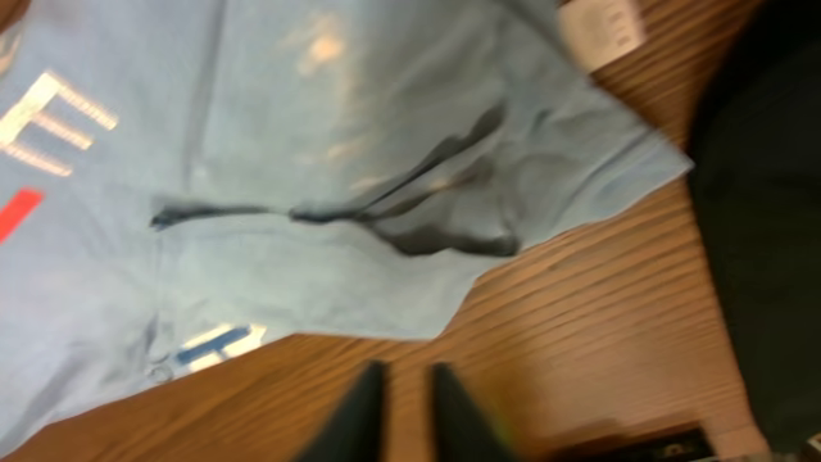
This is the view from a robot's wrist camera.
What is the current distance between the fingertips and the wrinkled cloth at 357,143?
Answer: 9.4 centimetres
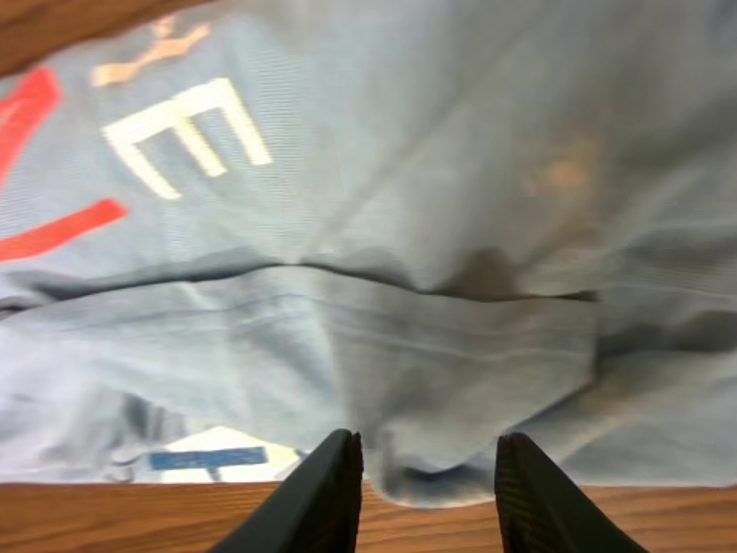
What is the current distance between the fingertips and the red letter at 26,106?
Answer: 12.4 centimetres
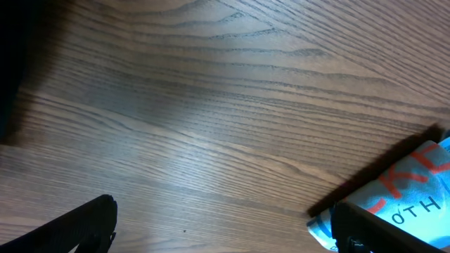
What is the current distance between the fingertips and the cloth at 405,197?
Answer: 26.4 centimetres
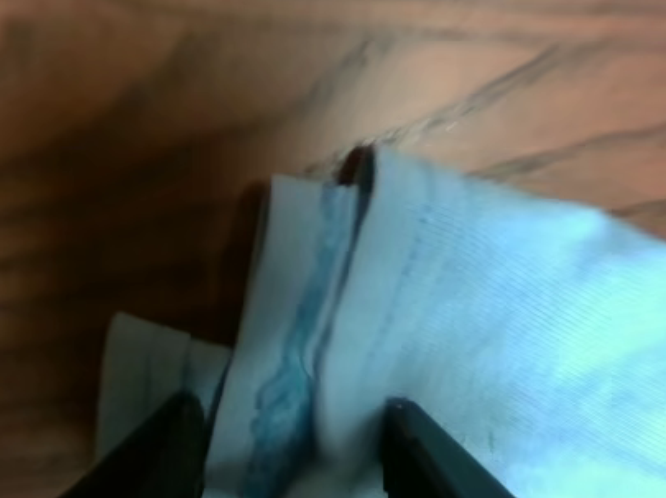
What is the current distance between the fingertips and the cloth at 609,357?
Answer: 5.9 centimetres
